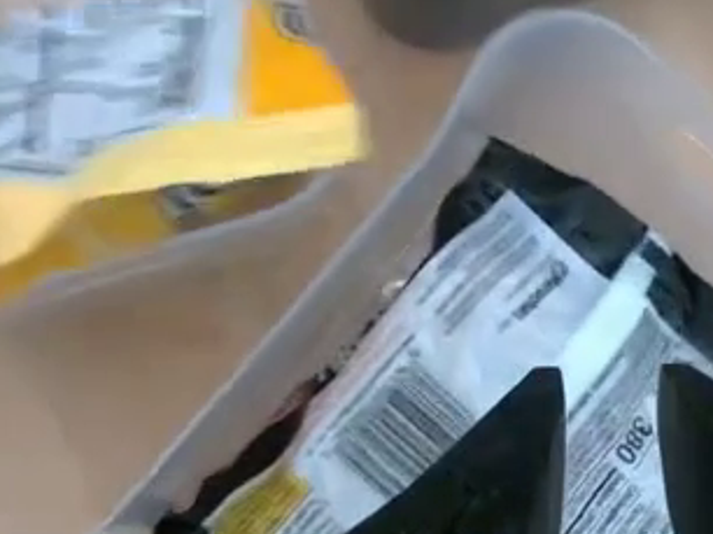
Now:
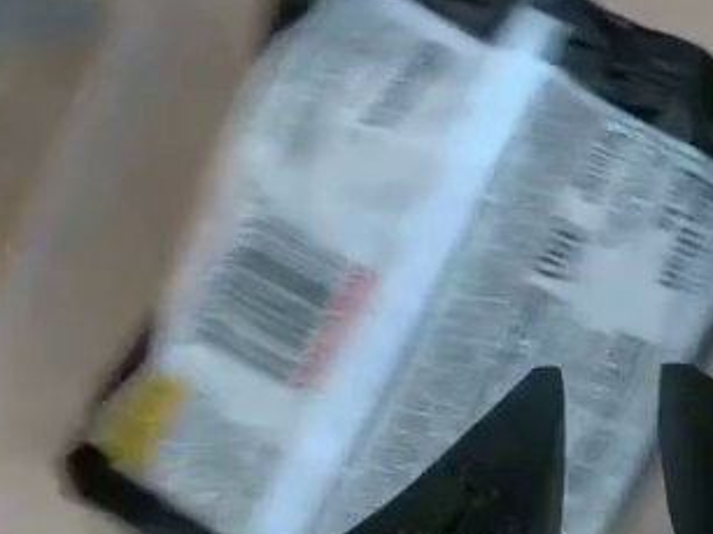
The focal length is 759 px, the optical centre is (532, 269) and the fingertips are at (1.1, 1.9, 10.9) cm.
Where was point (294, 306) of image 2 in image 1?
[421, 440]
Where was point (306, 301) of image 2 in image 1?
[431, 438]
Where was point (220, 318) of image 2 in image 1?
[359, 442]
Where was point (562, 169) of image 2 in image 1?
[645, 379]
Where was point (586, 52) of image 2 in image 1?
[670, 297]
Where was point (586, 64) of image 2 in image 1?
[669, 305]
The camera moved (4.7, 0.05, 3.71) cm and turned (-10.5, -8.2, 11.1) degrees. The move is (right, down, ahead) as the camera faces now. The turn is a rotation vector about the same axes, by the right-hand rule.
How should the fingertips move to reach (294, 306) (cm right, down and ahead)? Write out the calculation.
Same point in image 1: (421, 440)
Lens distortion: small
With the camera's turn undone = (421, 440) rotated by (10.5, 8.2, -11.1) degrees = (552, 305)
Shift in x = 552 − 294 = 258 px
Pixels from centre = 552 − 532 = 20 px
Depth = (focal length × move right − pixels from centre × move ahead) ÷ shift = (759 × 4.7 − 20 × 3.71) ÷ 258 = (3567.3 − 74.2) ÷ 258 = 3493.1 ÷ 258 = 13.5 cm
Right of the camera = (x − centre x) × depth ÷ focal length = (294 − 532) × 13.5 ÷ 759 = -4.2 cm
Down from the camera = (y − centre y) × depth ÷ focal length = (306 − 269) × 13.5 ÷ 759 = 0.7 cm
From the fingertips = (right, down, depth) − fingertips = (-4.2, 0.7, 13.5) − (1.1, 1.9, 10.9) = (-5.3, -1.2, 2.6) cm
Is that point where the fingertips would close? no
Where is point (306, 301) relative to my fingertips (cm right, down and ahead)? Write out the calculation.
Same point in image 1: (431, 438)
Lens distortion: small
With the camera's turn undone = (431, 438) rotated by (10.5, 8.2, -11.1) degrees = (561, 302)
Shift in x = 561 − 306 = 255 px
Pixels from centre = 561 − 532 = 29 px
Depth = (focal length × move right − pixels from centre × move ahead) ÷ shift = (759 × 4.7 − 29 × 3.71) ÷ 255 = (3567.3 − 107.59) ÷ 255 = 3459.71 ÷ 255 = 13.6 cm
Right of the camera = (x − centre x) × depth ÷ focal length = (306 − 532) × 13.6 ÷ 759 = -4.0 cm
Down from the camera = (y − centre y) × depth ÷ focal length = (301 − 269) × 13.6 ÷ 759 = 0.6 cm
From the fingertips = (right, down, depth) − fingertips = (-4.0, 0.6, 13.6) − (1.1, 1.9, 10.9) = (-5.1, -1.3, 2.7) cm
Is that point where the fingertips would close? no
